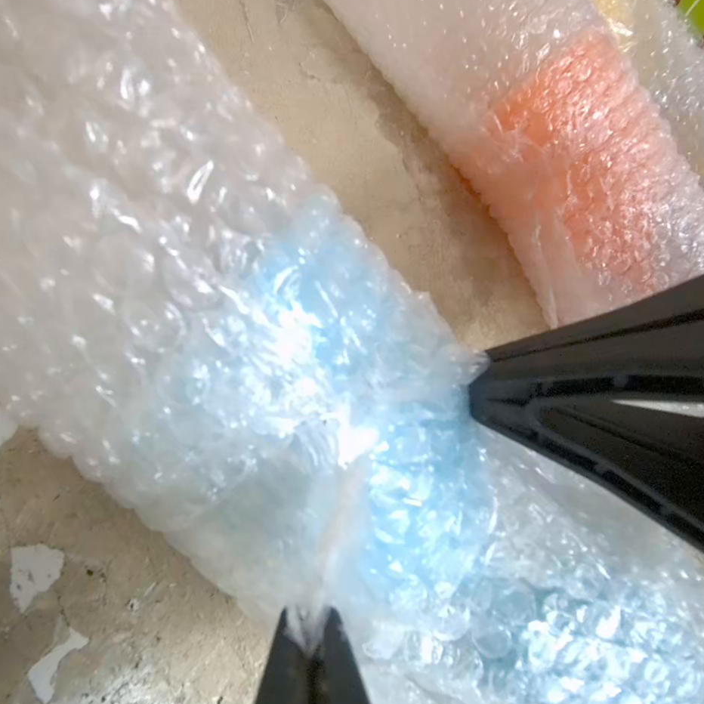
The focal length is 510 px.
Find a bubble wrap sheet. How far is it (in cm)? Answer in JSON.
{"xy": [464, 3], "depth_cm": 23.9}
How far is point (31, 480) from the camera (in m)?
0.144
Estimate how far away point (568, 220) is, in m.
0.249
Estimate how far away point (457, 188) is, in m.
0.295
